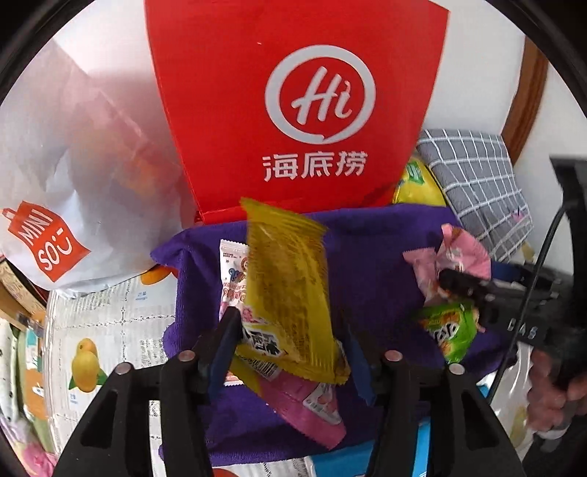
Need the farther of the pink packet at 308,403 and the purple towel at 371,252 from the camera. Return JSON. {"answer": "purple towel"}
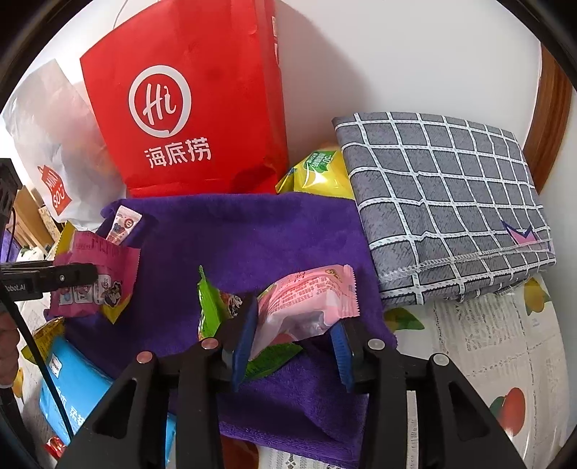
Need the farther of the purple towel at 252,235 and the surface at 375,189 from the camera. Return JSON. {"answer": "purple towel at 252,235"}
